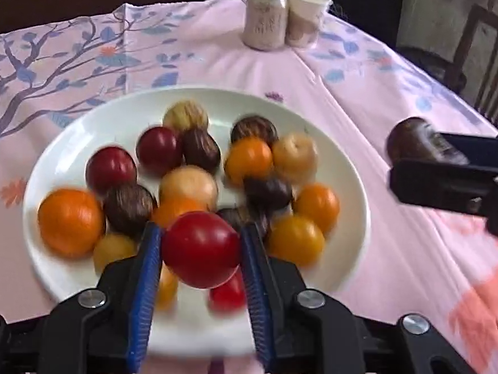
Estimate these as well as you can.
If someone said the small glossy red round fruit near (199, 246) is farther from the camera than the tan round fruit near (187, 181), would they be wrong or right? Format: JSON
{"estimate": "wrong"}
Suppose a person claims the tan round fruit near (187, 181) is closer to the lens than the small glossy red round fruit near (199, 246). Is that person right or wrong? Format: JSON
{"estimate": "wrong"}
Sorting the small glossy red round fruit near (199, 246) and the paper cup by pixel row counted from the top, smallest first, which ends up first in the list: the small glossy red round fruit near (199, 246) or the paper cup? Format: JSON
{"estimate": "the paper cup"}
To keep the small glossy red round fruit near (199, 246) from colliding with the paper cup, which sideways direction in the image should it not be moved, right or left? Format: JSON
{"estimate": "right"}
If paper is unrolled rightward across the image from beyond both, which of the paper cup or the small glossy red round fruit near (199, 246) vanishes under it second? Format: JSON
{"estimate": "the paper cup"}
